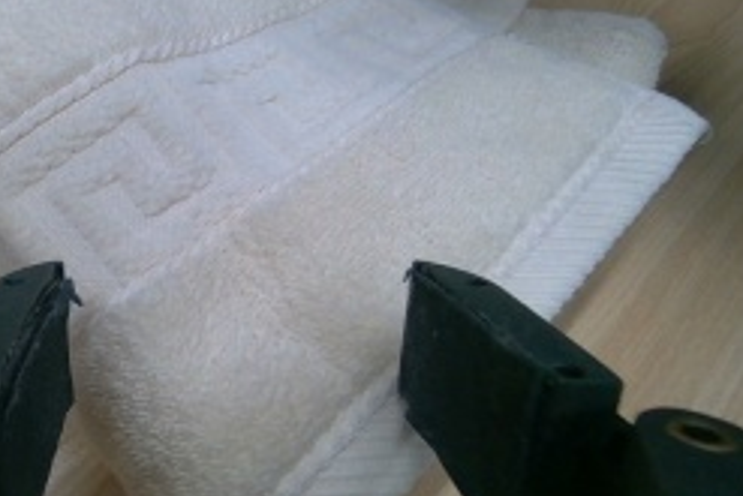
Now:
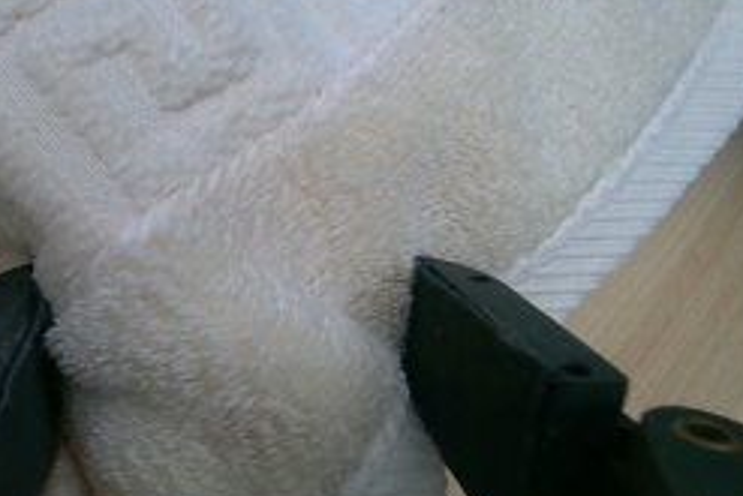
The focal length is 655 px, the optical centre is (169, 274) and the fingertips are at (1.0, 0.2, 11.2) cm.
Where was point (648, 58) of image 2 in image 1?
[553, 146]
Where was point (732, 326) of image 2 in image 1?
[664, 372]
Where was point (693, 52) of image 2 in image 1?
[595, 143]
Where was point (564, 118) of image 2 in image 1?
[484, 186]
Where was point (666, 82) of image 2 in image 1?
[572, 161]
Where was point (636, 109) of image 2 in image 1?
[547, 178]
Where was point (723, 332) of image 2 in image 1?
[656, 378]
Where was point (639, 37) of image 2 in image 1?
[544, 134]
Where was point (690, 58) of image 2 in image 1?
[592, 146]
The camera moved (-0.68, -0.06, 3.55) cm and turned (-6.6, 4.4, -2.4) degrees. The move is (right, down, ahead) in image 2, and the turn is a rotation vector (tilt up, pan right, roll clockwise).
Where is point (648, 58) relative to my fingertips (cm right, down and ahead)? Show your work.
Match in image 1: (553, 146)
Lens distortion: small
With the camera's turn undone = (553, 146) rotated by (6.6, -4.4, 2.4) degrees = (504, 88)
Parallax in x = 504 - 648 = -144 px
Pixels from centre = 504 - 169 = 335 px
Depth = (focal length * move right - pixels from centre * move ahead) / parallax = (655 * (-0.68) - 335 * 3.55) / (-144) = (-445.4 - 1189.25) / (-144) = -1634.65 / (-144) = 11.4 cm
Right of the camera = (x - centre x) * depth / focal length = (648 - 169) * 11.4 / 655 = 8.3 cm
Down from the camera = (y - centre y) * depth / focal length = (58 - 274) * 11.4 / 655 = -3.8 cm
From the fingertips = (right, down, depth) - fingertips = (8.3, -3.8, 11.4) - (1.0, 0.2, 11.2) = (7.3, -4.0, 0.2) cm
Between the fingers? no
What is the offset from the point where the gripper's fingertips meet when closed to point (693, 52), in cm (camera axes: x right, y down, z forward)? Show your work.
Match in image 1: (595, 143)
Lens distortion: small
With the camera's turn undone = (595, 143) rotated by (6.6, -4.4, 2.4) degrees = (544, 87)
Parallax in x = 544 - 693 = -149 px
Pixels from centre = 544 - 169 = 375 px
Depth = (focal length * move right - pixels from centre * move ahead) / parallax = (655 * (-0.68) - 375 * 3.55) / (-149) = (-445.4 - 1331.25) / (-149) = -1776.65 / (-149) = 11.9 cm
Right of the camera = (x - centre x) * depth / focal length = (693 - 169) * 11.9 / 655 = 9.5 cm
Down from the camera = (y - centre y) * depth / focal length = (52 - 274) * 11.9 / 655 = -4.0 cm
From the fingertips = (right, down, depth) - fingertips = (9.5, -4.0, 11.9) - (1.0, 0.2, 11.2) = (8.5, -4.2, 0.7) cm
Between the fingers? no
